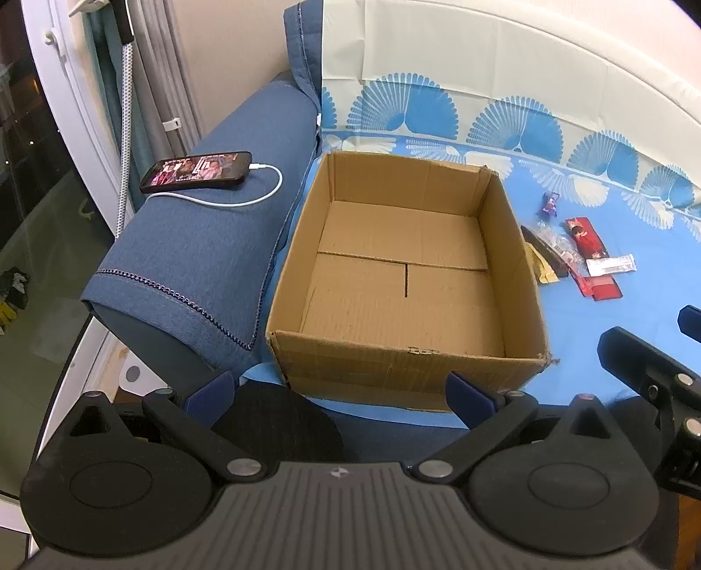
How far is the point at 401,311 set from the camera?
42.9 centimetres

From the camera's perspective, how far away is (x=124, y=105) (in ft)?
1.760

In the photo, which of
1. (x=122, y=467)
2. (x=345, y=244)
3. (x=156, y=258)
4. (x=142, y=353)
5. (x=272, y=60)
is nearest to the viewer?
(x=122, y=467)

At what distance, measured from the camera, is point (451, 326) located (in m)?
0.412

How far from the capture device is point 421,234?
0.518 metres

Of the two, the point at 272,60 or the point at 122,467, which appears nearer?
the point at 122,467

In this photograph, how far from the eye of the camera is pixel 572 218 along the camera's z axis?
1.808 ft

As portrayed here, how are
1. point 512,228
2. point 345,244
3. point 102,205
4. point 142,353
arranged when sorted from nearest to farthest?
1. point 142,353
2. point 512,228
3. point 345,244
4. point 102,205

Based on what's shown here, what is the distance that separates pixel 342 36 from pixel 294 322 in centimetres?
64.5

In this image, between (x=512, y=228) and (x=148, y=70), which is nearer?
(x=512, y=228)

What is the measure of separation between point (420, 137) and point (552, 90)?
0.381 metres

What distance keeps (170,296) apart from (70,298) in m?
0.930

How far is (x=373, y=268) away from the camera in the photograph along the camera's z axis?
0.476 m

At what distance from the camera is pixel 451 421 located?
36.0 centimetres

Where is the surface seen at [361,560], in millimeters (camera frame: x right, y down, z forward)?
(3, 40, 37)

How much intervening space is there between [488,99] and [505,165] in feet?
0.565

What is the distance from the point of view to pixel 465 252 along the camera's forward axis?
19.22 inches

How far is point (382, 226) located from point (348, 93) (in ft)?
1.250

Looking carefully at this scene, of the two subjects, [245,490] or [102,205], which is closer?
[245,490]

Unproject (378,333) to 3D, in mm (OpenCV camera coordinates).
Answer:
(45, 51, 407)

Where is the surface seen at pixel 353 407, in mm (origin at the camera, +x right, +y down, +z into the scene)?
(14, 139, 381)

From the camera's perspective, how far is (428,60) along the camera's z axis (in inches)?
23.12

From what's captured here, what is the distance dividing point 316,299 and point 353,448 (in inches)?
8.06
